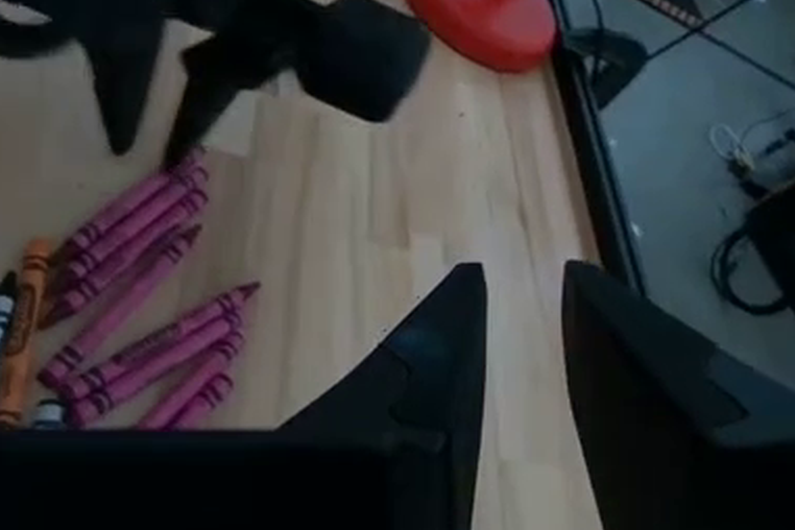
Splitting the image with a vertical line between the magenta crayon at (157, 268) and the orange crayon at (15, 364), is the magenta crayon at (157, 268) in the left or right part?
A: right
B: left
A

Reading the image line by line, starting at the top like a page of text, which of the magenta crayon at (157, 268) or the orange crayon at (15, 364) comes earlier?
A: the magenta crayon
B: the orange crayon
A

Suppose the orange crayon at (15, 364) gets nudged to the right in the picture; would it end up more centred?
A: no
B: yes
B

